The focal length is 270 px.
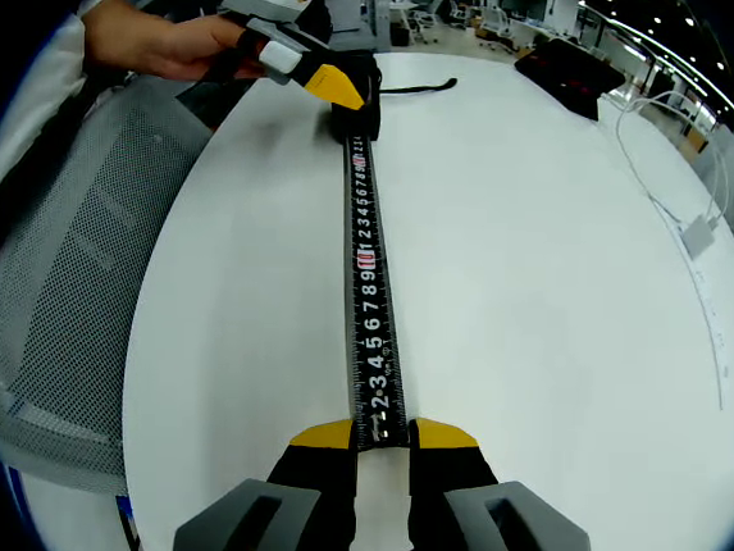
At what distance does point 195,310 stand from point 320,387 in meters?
0.108

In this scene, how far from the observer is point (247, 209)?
20.5cm

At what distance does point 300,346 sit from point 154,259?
17.2cm

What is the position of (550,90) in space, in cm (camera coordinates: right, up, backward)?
(32.1, 34.2, -31.9)

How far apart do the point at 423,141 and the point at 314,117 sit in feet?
0.461

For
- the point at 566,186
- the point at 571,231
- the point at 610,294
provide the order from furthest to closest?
the point at 566,186 → the point at 571,231 → the point at 610,294

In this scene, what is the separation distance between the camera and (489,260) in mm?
166

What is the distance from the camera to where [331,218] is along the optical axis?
192 millimetres

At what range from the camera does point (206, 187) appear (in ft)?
0.759

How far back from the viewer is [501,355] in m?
0.136

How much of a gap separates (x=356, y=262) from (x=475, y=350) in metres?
0.087

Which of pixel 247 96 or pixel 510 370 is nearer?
pixel 510 370

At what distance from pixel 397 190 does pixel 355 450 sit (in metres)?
0.177

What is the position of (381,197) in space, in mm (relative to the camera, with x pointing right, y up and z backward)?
(10, 58, -197)

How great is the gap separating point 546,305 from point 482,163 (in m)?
0.139

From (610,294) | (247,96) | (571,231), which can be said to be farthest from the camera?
(247,96)

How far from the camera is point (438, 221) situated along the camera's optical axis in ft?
0.603

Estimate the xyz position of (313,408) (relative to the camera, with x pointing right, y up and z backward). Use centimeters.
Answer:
(-3.0, -7.1, -13.2)

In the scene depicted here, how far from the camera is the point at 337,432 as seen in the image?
0.291 feet

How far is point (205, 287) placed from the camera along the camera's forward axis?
17.3 cm

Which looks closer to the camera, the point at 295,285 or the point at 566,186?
the point at 295,285

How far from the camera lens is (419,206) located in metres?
0.191
